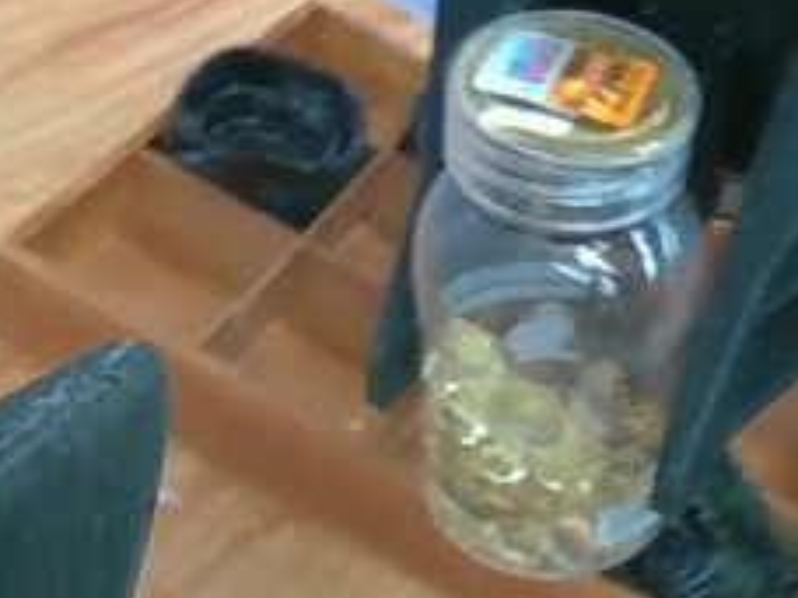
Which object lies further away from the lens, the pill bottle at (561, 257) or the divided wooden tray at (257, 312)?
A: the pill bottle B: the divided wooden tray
B
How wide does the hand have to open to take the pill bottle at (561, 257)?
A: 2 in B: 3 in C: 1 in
A
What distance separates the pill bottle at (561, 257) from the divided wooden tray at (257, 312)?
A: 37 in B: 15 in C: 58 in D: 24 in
B
